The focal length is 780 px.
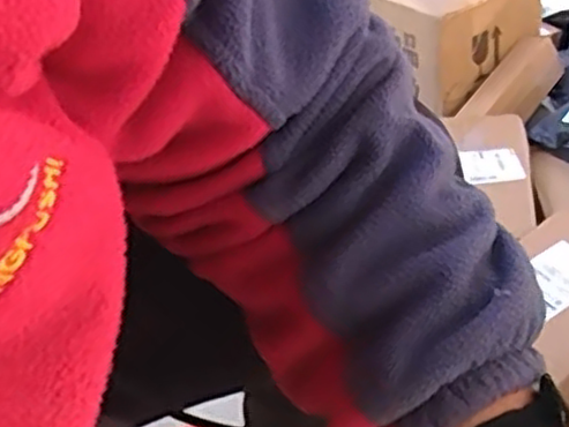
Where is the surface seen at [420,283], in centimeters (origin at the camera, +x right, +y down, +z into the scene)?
(5.2, 2.7, 30.2)

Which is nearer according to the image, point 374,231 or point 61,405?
point 61,405

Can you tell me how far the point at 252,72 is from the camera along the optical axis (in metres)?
0.271

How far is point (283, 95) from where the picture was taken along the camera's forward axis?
0.283 m

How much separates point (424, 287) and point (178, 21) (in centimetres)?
13.4

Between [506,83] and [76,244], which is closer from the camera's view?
[76,244]

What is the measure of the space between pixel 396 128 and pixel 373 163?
18mm

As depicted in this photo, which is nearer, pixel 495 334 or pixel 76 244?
pixel 76 244

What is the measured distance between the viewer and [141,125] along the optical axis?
263 millimetres

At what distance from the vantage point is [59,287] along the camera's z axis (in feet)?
0.713

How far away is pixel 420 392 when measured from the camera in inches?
11.39

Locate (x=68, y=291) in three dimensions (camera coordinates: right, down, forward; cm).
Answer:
(-5.3, 1.9, 22.1)

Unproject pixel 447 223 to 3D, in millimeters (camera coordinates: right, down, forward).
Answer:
(66, 4, 317)

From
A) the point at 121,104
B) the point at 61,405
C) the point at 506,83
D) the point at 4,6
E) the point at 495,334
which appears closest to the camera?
the point at 4,6

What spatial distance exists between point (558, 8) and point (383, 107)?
50.69 inches

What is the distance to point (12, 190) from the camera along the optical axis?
0.607 ft

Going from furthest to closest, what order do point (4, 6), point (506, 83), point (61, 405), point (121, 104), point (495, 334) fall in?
1. point (506, 83)
2. point (495, 334)
3. point (121, 104)
4. point (61, 405)
5. point (4, 6)

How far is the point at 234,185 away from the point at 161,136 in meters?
0.062

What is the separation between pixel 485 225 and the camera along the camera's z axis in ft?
1.063

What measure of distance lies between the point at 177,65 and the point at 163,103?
1.3 cm

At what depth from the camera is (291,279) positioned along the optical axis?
1.048ft

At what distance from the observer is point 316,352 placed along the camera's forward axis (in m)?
0.321
